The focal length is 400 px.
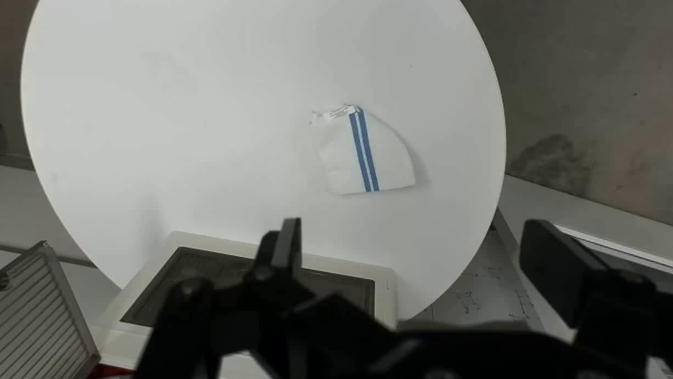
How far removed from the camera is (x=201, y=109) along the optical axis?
26.87 inches

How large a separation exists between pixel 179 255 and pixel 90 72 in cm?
35.6

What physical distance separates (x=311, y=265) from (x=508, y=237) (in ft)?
1.89

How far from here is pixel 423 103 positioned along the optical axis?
0.63m

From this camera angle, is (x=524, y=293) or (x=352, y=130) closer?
(x=352, y=130)

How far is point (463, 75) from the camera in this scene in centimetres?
60.2

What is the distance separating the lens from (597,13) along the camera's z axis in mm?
1128

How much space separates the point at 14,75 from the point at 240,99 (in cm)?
127.1

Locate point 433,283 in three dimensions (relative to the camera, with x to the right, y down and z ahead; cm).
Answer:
(19.0, 18.4, 78.4)

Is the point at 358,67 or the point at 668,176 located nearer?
the point at 358,67

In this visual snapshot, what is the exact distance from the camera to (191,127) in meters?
0.70

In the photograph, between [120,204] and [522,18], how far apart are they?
1.16 metres

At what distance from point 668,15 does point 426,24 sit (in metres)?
0.98

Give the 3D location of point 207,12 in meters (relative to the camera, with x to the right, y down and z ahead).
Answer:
(-0.195, -0.268, 0.608)

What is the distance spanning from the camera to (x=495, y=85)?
0.60 metres

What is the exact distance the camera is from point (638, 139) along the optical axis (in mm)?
1265

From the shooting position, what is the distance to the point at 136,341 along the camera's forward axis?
1.931 ft

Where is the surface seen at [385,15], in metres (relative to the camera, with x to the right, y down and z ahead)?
(0.070, -0.249, 0.576)

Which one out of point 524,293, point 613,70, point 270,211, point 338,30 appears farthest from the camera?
point 613,70

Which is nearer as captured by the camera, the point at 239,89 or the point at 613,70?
the point at 239,89

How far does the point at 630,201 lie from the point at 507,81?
0.60 metres

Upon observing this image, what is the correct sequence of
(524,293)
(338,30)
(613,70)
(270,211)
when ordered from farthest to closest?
(613,70), (524,293), (270,211), (338,30)

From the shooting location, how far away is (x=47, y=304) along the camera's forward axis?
18.59 inches
